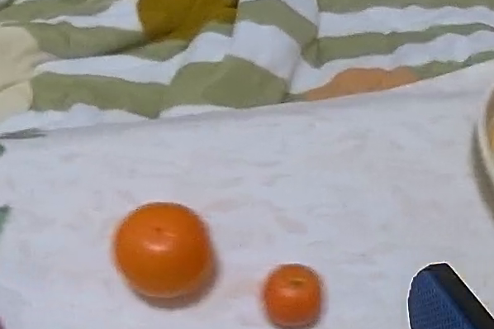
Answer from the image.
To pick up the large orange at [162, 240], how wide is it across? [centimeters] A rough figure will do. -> The large orange at [162, 240] is approximately 6 centimeters in width.
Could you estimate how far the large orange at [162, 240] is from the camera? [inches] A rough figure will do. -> Seen from the camera, the large orange at [162, 240] lies at a depth of 11 inches.
